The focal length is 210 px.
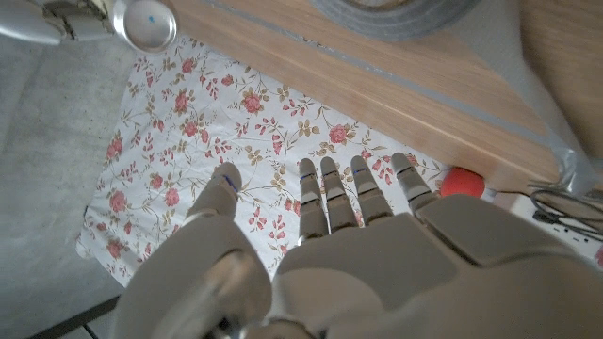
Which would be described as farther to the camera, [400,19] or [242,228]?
[242,228]

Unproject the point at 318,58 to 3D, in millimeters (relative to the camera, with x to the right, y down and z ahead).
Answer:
(29, -195, 367)

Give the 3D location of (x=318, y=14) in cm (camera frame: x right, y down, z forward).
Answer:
(2.2, -19.6, 27.0)

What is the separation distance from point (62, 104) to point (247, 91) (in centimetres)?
75.0

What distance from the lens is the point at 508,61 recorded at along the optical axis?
0.187 m

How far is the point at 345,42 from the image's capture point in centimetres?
29.1

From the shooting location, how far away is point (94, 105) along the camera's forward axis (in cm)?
85.8

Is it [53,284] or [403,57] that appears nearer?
[403,57]

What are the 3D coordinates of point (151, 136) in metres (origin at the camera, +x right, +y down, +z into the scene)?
(-0.543, -0.143, 0.751)

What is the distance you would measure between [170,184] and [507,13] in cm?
82.2

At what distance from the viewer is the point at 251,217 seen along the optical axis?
0.595 metres

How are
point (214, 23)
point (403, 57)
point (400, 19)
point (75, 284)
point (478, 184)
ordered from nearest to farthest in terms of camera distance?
point (400, 19) → point (403, 57) → point (478, 184) → point (214, 23) → point (75, 284)

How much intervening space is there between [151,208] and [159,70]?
462 millimetres

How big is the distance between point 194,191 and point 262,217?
0.256 meters

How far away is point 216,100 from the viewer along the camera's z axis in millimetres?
673

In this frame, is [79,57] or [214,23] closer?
[214,23]

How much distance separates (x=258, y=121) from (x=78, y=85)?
769mm

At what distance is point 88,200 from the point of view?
3.162ft

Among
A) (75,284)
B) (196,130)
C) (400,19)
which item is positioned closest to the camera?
(400,19)

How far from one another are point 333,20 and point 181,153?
2.072 feet

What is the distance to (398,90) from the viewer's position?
323 mm

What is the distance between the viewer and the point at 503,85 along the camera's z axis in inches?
8.36

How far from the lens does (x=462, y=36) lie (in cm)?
18.9
